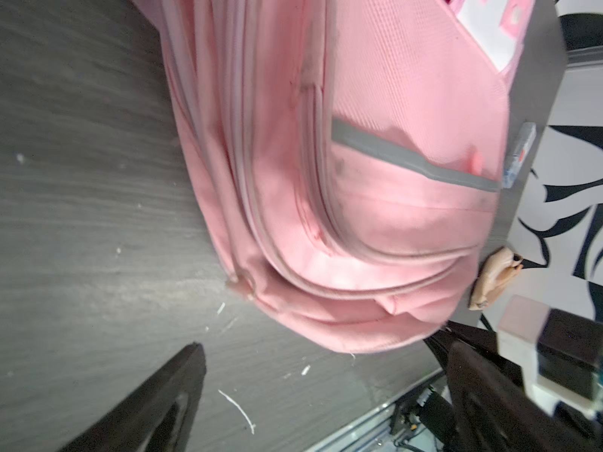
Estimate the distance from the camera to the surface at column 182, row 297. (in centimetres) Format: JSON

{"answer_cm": 18.8}

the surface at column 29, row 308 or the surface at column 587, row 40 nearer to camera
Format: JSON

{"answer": "surface at column 29, row 308"}

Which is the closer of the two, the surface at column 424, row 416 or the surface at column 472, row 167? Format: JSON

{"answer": "surface at column 472, row 167"}

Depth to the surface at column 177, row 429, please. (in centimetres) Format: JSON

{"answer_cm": 8.7}

